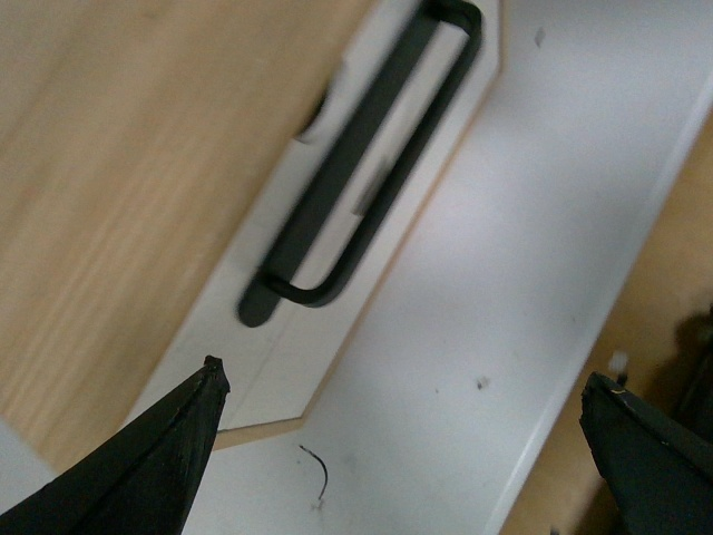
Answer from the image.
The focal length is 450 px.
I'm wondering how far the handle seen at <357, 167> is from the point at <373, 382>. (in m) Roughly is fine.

The estimated distance from the handle seen at <357, 167> to the point at <373, 382> is 0.19 metres.

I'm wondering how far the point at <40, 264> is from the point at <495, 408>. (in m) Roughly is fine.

The estimated distance from the point at <40, 264> to the point at <495, 408> is 0.28 metres.

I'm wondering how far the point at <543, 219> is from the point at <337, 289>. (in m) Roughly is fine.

The estimated distance from the point at <543, 219> to the point at <337, 289> is 0.22 metres.

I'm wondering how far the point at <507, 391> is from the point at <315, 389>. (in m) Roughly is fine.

The estimated distance from the point at <507, 391> to the point at <315, 389> is 0.14 metres.

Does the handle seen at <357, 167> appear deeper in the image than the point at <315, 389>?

Nope.

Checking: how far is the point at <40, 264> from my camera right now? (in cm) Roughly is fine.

Looking through the camera, the point at <40, 264> is about 18 centimetres away.

